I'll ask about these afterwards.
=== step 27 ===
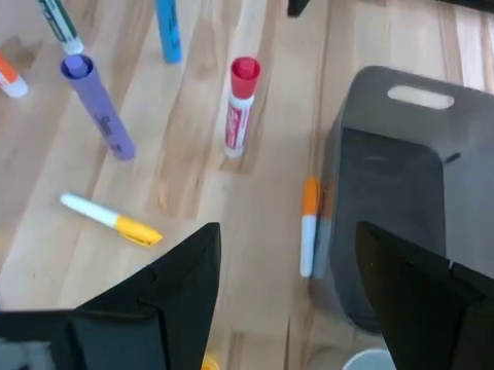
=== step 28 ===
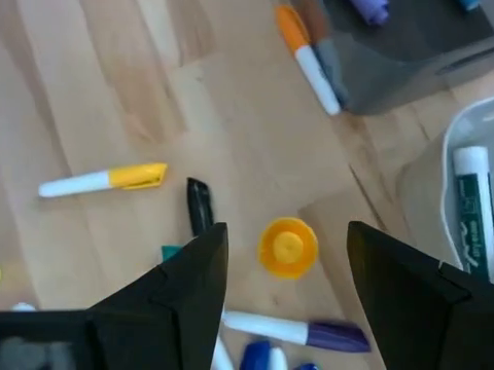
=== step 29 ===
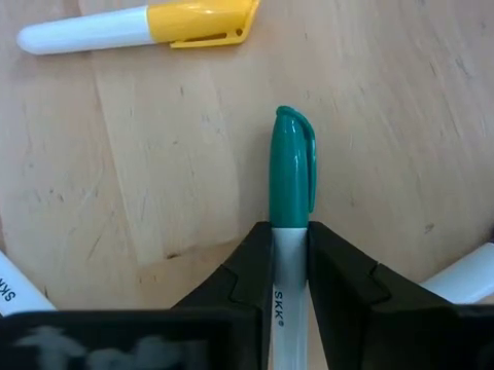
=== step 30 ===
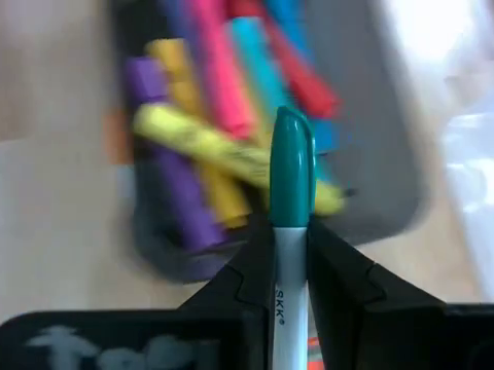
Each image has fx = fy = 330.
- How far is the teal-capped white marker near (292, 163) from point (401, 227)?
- 18 cm
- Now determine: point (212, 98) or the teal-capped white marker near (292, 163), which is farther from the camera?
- Point (212, 98)
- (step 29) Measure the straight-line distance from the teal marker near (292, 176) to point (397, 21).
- 6 cm
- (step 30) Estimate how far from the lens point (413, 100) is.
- 26 cm
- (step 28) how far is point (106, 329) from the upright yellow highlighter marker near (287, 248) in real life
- 6 cm
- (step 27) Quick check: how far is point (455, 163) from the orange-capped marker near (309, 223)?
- 16 cm
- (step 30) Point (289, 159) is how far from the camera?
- 10 cm
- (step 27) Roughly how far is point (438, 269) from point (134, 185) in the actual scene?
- 26 cm
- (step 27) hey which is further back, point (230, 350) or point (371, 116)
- Point (371, 116)
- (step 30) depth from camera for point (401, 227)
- 24 cm
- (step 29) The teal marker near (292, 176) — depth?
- 9 cm
